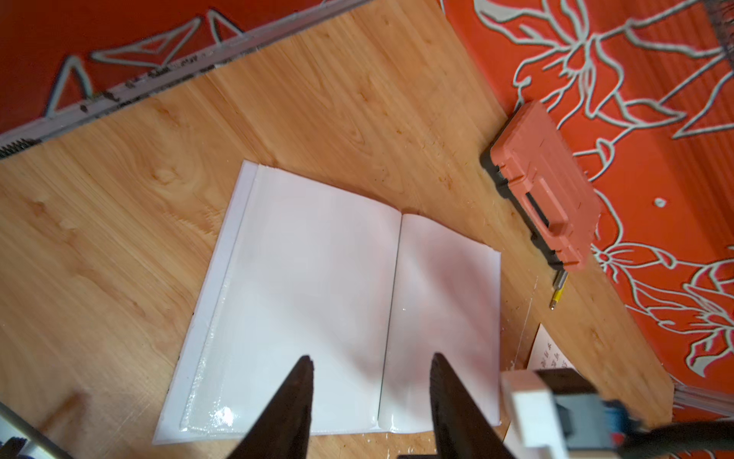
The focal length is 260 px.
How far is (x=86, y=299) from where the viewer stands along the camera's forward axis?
20.8 cm

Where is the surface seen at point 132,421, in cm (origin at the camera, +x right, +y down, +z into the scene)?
(-19.1, 15.0, 20.7)

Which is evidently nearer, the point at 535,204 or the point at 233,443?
the point at 233,443

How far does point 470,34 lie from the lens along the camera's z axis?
1.671ft

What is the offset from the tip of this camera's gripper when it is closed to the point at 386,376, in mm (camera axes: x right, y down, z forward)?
(21, 119, 209)

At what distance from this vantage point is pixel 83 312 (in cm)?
20.6

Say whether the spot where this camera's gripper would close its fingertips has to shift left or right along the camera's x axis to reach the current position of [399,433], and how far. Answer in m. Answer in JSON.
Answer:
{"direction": "right", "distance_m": 0.036}

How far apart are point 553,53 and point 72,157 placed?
668 mm

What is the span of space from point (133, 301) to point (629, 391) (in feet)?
2.929

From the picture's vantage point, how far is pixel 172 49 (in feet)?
0.848

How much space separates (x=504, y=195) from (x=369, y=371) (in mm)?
366

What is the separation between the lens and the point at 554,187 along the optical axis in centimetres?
46.1

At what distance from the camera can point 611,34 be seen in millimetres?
398

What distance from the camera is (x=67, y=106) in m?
0.226

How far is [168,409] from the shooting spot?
0.713 feet

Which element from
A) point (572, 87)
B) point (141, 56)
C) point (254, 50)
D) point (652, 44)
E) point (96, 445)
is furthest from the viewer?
point (572, 87)

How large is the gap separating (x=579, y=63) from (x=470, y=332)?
46.3cm

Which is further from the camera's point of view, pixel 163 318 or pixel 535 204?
pixel 535 204

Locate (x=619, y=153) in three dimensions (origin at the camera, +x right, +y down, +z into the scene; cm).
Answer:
(46.6, -12.2, 47.7)

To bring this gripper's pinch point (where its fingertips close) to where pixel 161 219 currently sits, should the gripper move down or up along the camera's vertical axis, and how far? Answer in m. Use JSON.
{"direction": "up", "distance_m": 0.054}

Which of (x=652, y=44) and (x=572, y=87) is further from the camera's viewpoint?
(x=572, y=87)

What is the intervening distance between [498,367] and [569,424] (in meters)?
0.284

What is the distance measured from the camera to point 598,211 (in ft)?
1.716

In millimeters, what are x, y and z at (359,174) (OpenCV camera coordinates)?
(-13, -62, 349)

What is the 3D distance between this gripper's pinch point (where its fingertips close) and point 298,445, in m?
0.030

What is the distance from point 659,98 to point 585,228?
0.217 meters

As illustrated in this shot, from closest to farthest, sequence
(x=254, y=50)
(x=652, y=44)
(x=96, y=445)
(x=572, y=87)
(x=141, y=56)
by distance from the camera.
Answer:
(x=96, y=445) → (x=141, y=56) → (x=254, y=50) → (x=652, y=44) → (x=572, y=87)
